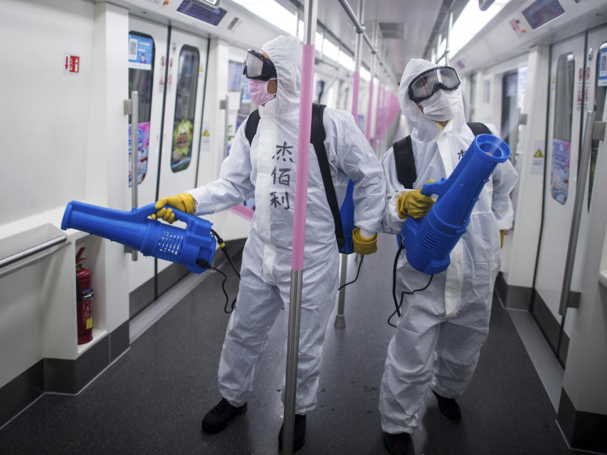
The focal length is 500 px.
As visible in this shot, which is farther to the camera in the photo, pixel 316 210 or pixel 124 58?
pixel 124 58

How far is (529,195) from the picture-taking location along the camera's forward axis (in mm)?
4148

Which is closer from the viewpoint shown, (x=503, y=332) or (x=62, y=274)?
(x=62, y=274)

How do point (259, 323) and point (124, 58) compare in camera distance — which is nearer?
point (259, 323)

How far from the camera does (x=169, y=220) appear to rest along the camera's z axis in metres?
2.17

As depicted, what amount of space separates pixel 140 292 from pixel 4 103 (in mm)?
1921

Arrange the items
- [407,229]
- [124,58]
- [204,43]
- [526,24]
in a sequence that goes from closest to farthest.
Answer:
[407,229], [124,58], [526,24], [204,43]

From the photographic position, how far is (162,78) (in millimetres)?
3715

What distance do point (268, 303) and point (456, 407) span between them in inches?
47.8

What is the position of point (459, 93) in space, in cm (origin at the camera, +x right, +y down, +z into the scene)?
(72, -62, 228)

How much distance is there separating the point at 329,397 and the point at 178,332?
4.19ft

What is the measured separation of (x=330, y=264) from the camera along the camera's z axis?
2321 millimetres

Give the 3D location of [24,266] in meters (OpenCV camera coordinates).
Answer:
(-1.33, 0.19, 2.39)

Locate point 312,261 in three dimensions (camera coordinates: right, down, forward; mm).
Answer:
(42, 157, 2254)

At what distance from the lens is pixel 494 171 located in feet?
7.66

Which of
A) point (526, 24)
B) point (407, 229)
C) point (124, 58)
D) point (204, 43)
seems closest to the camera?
point (407, 229)

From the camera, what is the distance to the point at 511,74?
17.9ft

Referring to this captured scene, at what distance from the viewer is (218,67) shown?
14.4ft

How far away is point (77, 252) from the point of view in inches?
112

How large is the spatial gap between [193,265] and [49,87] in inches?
47.6

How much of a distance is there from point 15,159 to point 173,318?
1800 millimetres

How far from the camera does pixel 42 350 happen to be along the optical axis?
8.87ft

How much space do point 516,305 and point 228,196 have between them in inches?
119
